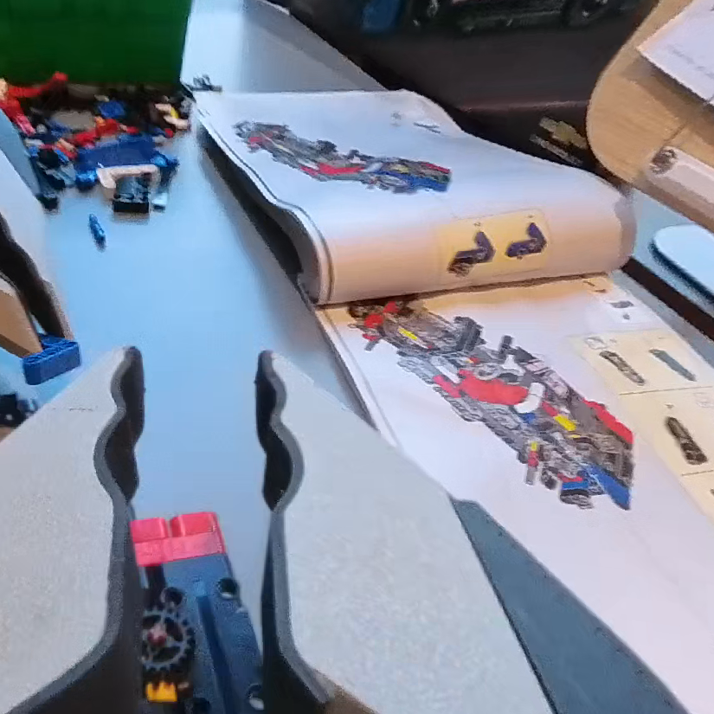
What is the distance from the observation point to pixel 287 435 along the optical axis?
0.11 metres

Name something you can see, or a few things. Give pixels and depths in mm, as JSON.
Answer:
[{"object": "blue beam", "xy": [51, 361], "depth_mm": 223}]

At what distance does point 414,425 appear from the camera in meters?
0.33

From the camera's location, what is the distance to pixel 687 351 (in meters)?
0.42

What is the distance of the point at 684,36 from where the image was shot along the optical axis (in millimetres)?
437

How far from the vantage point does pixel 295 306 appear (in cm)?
38.1

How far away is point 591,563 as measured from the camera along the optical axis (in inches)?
11.47

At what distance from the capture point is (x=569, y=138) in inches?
22.32
